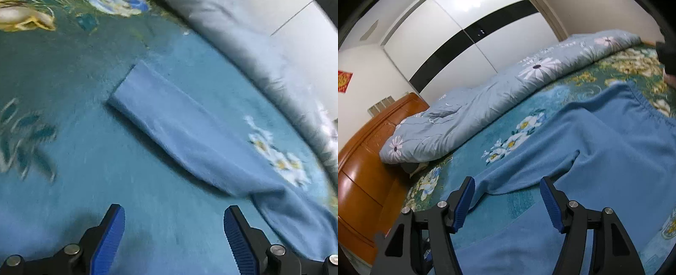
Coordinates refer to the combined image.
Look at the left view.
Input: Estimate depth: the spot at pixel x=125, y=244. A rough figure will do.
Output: 13 cm.
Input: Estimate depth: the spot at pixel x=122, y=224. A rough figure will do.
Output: 11 cm.
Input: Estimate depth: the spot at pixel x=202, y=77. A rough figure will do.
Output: 33 cm.
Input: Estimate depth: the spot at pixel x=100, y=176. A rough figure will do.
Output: 14 cm.
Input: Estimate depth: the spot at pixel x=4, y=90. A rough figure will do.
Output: 13 cm.
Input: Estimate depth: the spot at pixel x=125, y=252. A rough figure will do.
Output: 12 cm.
